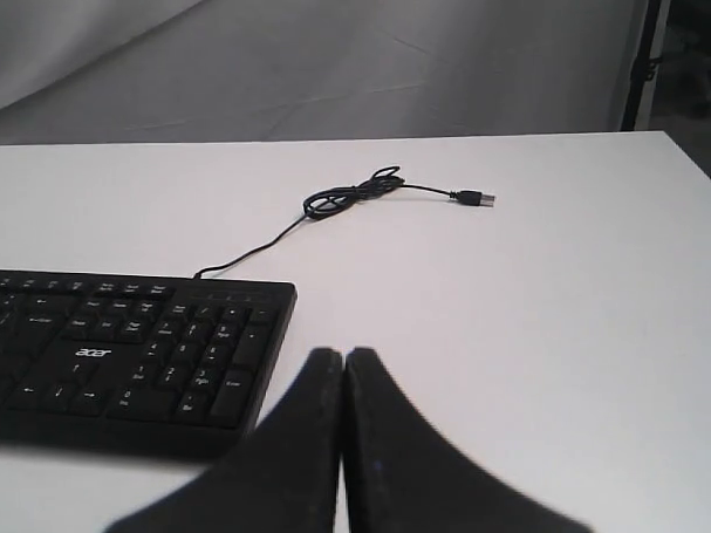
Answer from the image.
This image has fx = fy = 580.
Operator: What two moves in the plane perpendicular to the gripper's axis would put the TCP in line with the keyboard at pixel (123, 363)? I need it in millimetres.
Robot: Left by 116 millimeters; down by 93 millimeters.
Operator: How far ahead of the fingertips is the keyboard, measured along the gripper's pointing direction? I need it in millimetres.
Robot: 179 millimeters.
